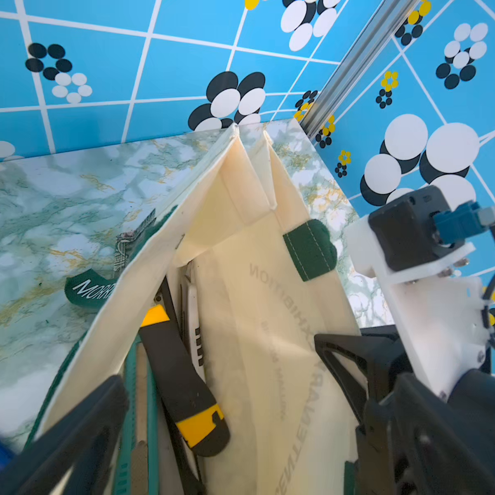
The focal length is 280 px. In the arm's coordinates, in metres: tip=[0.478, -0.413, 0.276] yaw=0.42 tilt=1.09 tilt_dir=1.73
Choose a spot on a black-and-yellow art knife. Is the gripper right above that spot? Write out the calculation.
Black-and-yellow art knife: at (183, 386)
Where the gripper would land: (152, 408)
Error right in the image ≈ 0.024 m
Error up in the image ≈ 0.018 m
Image right, in the arm's axes = (cos(yaw), sin(yaw)) = (cos(0.42), sin(0.42)) = (0.913, 0.408)
Image up, in the arm's axes = (-sin(yaw), cos(yaw)) = (-0.408, 0.913)
Move = error right × image right + error up × image up = 0.024 × (0.913, 0.408) + 0.018 × (-0.408, 0.913) = (0.015, 0.026) m
Target = tip + move = (0.478, -0.413) + (0.015, 0.026) = (0.493, -0.387) m
Distance to move = √(0.015² + 0.026²) = 0.030 m
Lined up (within 0.02 m)? 0.030 ≥ 0.02, so no
